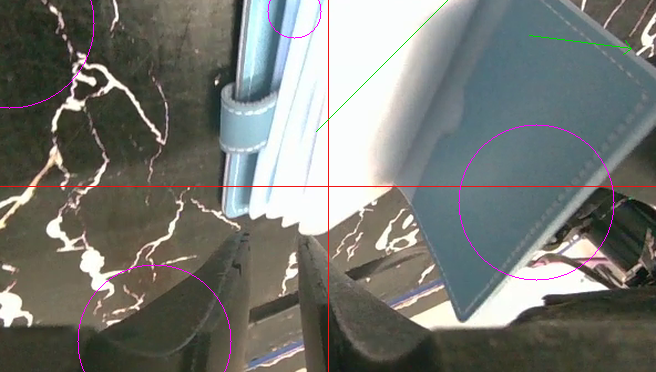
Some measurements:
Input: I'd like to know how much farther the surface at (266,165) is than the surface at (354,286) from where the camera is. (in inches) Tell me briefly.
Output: Roughly 2.5 in farther from the camera.
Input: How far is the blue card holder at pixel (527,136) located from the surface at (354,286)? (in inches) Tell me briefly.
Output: Close to 3.0 in.
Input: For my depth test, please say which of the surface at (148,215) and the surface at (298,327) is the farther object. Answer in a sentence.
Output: The surface at (298,327) is more distant.
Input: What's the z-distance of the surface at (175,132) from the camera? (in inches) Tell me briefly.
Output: 5.9 in, roughly.
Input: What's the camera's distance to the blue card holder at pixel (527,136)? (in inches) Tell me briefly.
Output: Around 5.7 in.
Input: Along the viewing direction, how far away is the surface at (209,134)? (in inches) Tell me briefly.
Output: Estimated at 6.2 in.
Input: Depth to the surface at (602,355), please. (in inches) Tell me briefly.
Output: Depth: 1.4 in.
